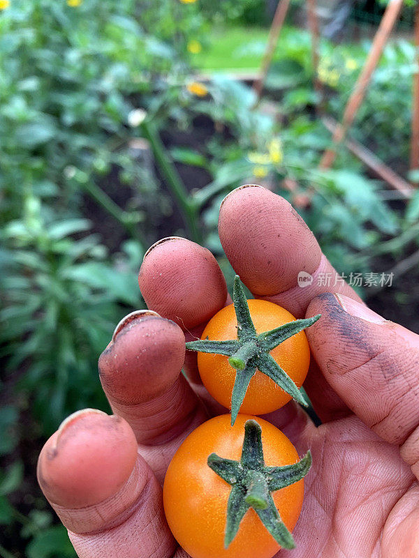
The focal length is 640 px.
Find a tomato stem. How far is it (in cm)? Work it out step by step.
Position in the image: (253, 350)
Opposite edges: (235, 276), (304, 406)
Span in pixels = √((304 - 235)² + (406 - 276)²) = 147 px
Actual span ≈ 3.1 cm
Distance from the camera = focal length × actual span / span in pixels = 640 × 3.1 / 147 = 13.5 cm
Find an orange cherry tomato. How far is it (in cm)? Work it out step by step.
Position in the image: (259, 383)
Opposite edges: (220, 402), (290, 313)
Span in pixels = √((290 - 220)² + (402 - 313)²) = 113 px
Actual span ≈ 2.5 cm
Distance from the camera = focal length × actual span / span in pixels = 640 × 2.5 / 113 = 14.2 cm
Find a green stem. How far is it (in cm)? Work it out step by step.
Position in the image: (256, 486)
Opposite edges: (246, 420), (283, 547)
Span in pixels = √((283 - 246)² + (547 - 420)²) = 132 px
Actual span ≈ 2.7 cm
Distance from the camera = focal length × actual span / span in pixels = 640 × 2.7 / 132 = 13.1 cm
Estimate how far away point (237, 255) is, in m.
0.153
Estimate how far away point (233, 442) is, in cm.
13.6
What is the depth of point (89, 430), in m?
0.124
